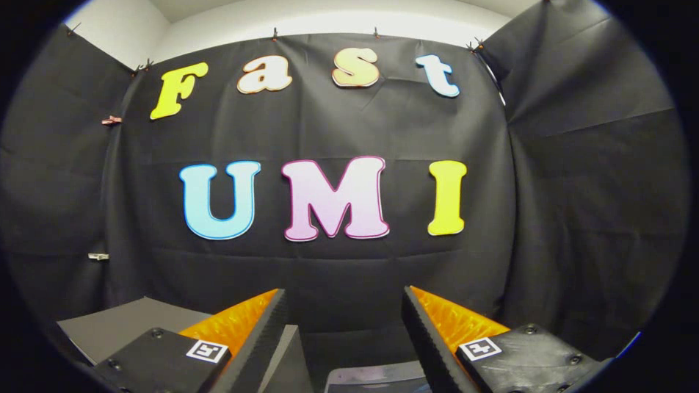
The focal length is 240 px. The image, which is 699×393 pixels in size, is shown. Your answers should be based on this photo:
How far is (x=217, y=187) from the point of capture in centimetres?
74.0

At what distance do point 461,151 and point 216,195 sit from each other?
0.93 metres

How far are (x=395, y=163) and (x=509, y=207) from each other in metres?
0.54

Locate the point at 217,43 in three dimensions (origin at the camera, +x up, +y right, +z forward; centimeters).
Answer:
(86.6, -65.2, 77.9)

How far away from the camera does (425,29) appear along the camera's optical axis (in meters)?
0.92

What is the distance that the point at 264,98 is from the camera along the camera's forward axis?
78.8cm

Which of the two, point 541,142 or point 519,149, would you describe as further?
point 519,149

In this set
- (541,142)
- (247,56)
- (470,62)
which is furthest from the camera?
(470,62)

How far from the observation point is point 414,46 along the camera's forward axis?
0.89m

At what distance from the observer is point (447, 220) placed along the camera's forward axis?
2.628ft

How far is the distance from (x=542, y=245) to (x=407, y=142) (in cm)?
70.6

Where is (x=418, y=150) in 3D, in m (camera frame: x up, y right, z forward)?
(0.192, 0.251, 0.823)

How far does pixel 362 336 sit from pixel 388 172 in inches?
27.23

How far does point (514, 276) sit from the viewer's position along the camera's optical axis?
0.74m

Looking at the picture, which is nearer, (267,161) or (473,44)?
(267,161)

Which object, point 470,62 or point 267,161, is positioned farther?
point 470,62

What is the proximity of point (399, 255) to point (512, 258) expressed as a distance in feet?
1.70

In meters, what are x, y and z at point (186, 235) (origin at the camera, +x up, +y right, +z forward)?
(-0.168, -0.599, 0.710)

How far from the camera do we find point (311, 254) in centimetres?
75.4

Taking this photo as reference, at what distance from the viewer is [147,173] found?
2.257 ft

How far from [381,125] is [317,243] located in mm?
524

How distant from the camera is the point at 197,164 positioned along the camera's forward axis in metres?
0.73

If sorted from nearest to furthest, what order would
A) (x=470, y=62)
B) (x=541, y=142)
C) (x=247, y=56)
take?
(x=541, y=142)
(x=247, y=56)
(x=470, y=62)
